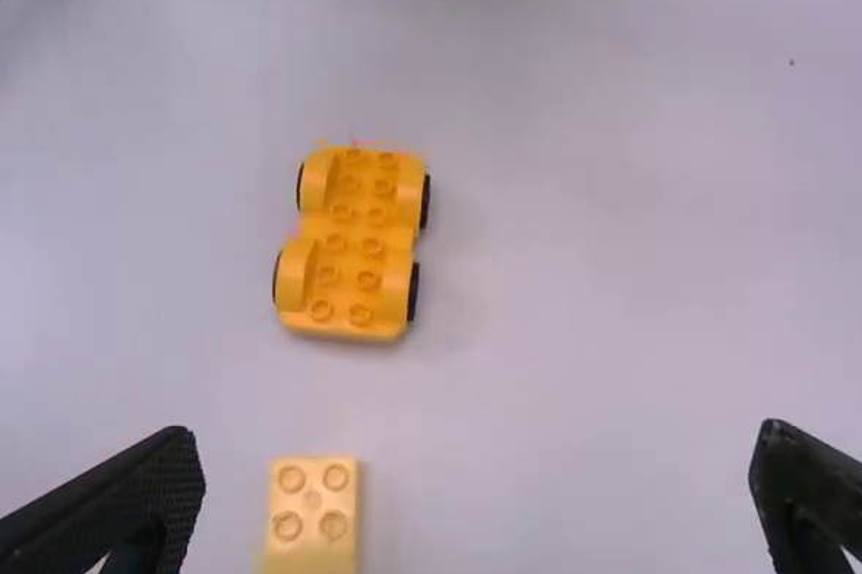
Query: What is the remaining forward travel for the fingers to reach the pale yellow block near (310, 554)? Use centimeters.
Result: 6.5 centimeters
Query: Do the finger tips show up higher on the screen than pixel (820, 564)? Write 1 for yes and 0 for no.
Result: 1
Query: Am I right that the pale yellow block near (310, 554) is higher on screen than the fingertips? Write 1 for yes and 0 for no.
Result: 0
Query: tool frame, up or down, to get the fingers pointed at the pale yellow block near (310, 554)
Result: down
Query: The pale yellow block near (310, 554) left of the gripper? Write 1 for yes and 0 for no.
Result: 1
